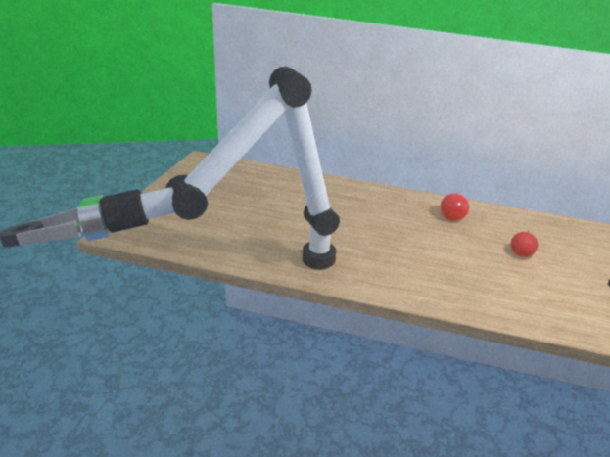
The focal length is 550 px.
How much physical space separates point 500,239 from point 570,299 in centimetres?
24.9

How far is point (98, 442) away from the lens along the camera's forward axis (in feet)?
5.609

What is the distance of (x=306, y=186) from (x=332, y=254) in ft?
0.585

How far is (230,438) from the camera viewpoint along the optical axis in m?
1.727

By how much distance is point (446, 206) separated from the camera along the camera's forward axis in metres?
1.362

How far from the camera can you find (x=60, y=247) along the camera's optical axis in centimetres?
259.0

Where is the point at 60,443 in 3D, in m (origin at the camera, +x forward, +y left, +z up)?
(1.705, 0.729, -0.644)

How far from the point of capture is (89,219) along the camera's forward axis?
0.885 m

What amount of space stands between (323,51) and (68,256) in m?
1.568

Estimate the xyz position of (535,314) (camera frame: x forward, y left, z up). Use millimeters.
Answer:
(1084, -469, -176)

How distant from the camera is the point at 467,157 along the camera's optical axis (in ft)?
5.408

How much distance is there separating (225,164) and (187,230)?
0.404 metres

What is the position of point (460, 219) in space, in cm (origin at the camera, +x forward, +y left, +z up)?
(137.6, -39.9, 2.3)

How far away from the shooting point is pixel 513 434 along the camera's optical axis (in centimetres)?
175.1

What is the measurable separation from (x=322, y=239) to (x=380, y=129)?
653 millimetres

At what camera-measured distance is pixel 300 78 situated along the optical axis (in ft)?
3.108

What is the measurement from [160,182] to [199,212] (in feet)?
2.002

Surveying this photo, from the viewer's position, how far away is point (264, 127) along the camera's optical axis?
963mm
